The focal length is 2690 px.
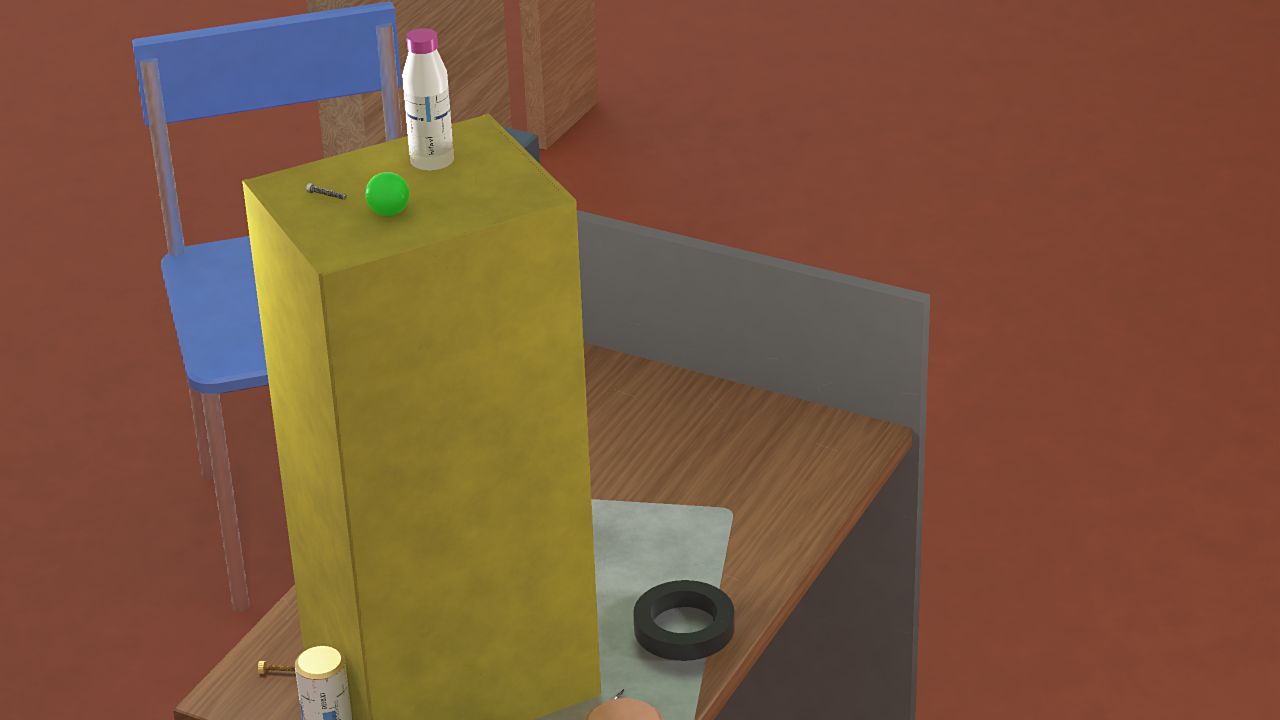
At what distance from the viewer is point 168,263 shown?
14.558 ft

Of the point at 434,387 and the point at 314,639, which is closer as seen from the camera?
the point at 434,387

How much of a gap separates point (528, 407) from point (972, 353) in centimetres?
235.2

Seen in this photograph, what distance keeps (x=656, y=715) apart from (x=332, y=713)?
34.7cm

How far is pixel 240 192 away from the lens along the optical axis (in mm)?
5542

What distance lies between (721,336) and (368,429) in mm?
897

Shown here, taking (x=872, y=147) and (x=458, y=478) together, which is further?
(x=872, y=147)

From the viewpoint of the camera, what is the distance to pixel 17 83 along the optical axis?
5974mm

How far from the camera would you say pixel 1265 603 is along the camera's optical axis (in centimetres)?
434.2

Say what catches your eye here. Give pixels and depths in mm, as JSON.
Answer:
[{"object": "ball", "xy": [387, 194], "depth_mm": 2592}, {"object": "bolt", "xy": [312, 189], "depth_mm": 2657}]

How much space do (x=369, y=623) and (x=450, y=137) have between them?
1.671 ft

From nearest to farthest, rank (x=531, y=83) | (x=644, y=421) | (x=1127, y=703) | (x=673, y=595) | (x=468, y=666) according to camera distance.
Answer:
(x=468, y=666) → (x=673, y=595) → (x=644, y=421) → (x=1127, y=703) → (x=531, y=83)

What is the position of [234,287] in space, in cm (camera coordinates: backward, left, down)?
(-436.9, 65.9, -11.8)

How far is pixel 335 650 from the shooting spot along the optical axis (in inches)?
112.35

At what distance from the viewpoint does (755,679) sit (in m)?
3.754

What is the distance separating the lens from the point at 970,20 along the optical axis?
608.5 cm

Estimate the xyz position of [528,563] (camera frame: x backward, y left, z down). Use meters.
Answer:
(-2.836, 0.118, 0.215)

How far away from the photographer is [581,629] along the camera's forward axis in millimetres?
2920
